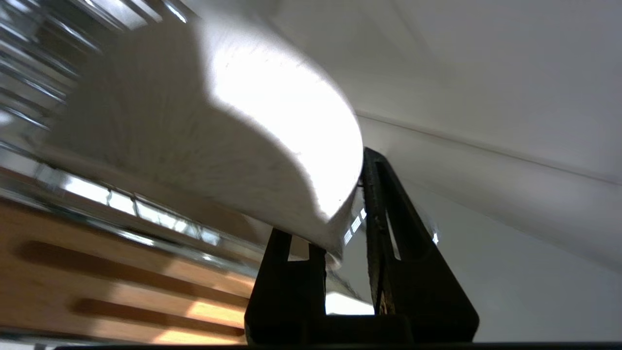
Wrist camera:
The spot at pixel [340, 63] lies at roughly 14 inches from the camera.
